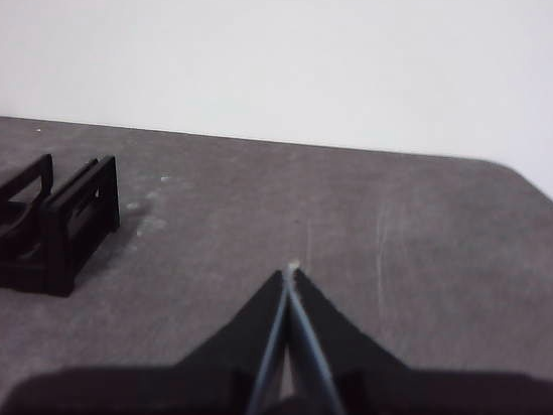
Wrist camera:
- Which is further into the scene, the point at column 100, row 51 or the point at column 342, row 226?
- The point at column 100, row 51.
- From the camera, how far is the point at column 23, row 59?
- About 707mm.
- The point at column 487, row 42 is how far from the point at column 189, row 1?
- About 443mm.
- how far between the point at column 143, row 311 and the point at column 23, row 59
- About 545mm.
- how much further is the point at column 487, row 42 than the point at column 154, row 318 from the cam
- About 310mm.
- Q: distance between the point at column 342, row 226 and the point at column 154, row 318?
- About 239mm.
